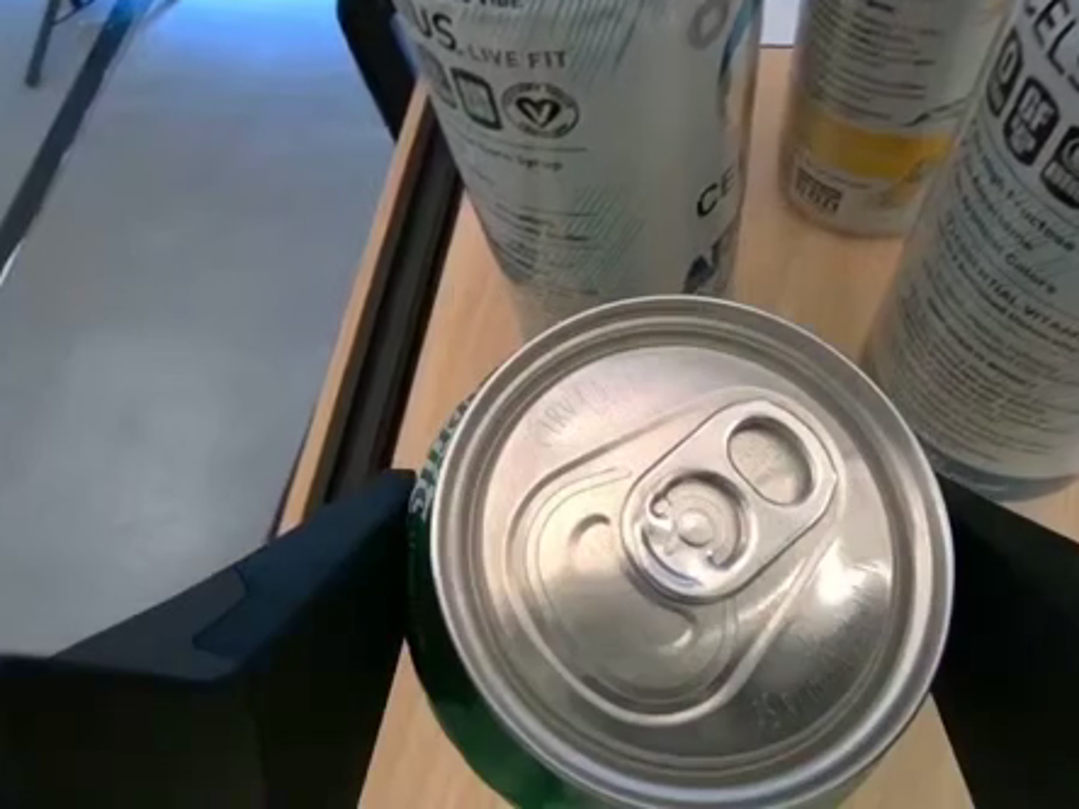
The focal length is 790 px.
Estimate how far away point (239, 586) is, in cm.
7.3
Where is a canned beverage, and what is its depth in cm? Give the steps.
Position in the image: (684, 542)
Edges: (413, 548), (947, 557)
Size in pixels = sqrt((947 - 413)^2 + (557 - 548)^2) = 534 px
Physical size: about 5.6 cm
Distance from the camera = focal length * physical size / size in pixels = 790 * 5.6 / 534 = 8.3 cm
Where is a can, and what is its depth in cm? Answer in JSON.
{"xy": [582, 32], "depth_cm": 9.9}
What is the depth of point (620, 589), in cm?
8.2
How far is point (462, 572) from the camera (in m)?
0.082
